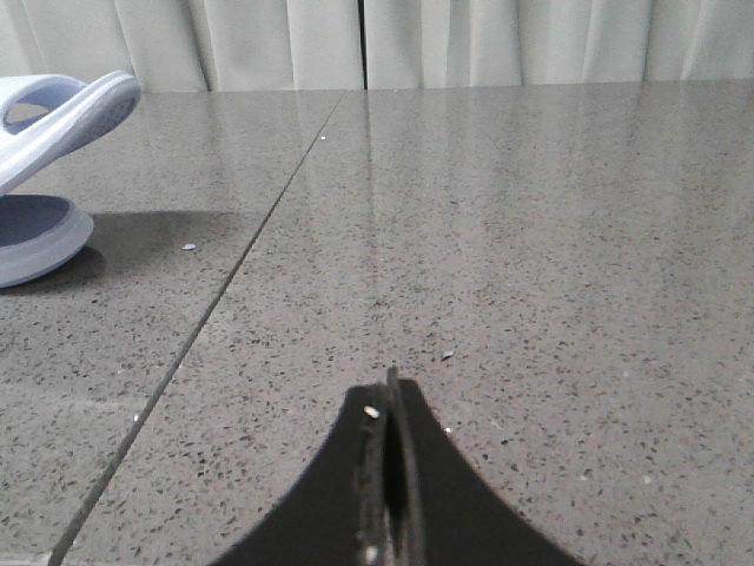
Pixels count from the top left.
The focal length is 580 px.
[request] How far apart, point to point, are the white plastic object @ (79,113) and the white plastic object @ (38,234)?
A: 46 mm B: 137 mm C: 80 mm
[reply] C
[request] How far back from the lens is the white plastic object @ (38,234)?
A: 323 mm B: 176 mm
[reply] A
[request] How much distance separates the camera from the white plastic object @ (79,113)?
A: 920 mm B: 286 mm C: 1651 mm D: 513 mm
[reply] B
